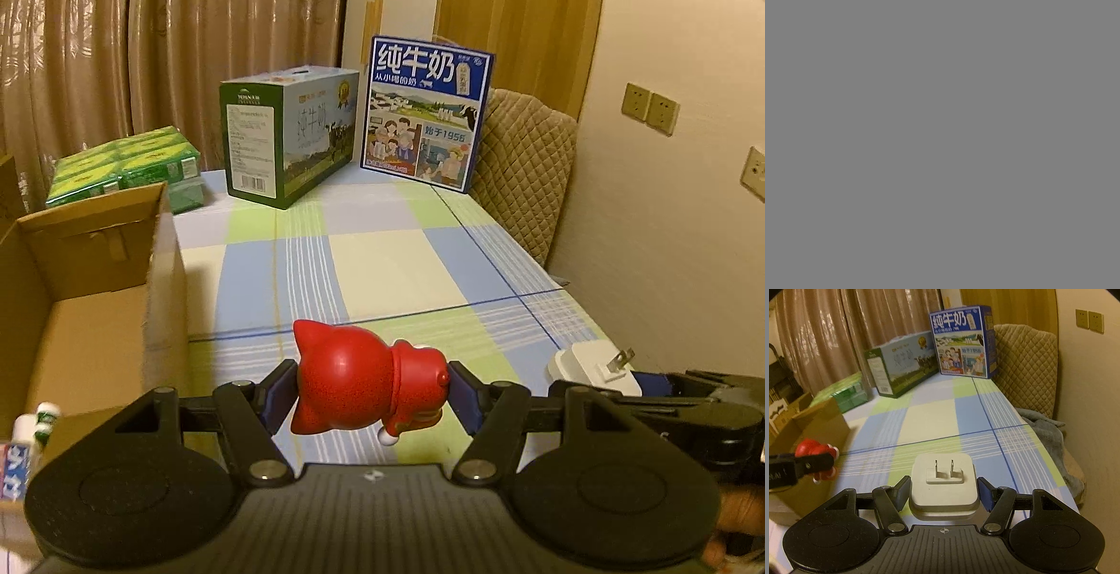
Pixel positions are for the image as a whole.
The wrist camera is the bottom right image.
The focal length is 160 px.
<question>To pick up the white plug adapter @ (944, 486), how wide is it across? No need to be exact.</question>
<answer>Somewhere near 5 cm.</answer>
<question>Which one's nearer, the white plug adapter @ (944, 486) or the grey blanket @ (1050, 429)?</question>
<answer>The white plug adapter is closer.</answer>
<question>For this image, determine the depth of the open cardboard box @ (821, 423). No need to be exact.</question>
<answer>It's 32 cm away.</answer>
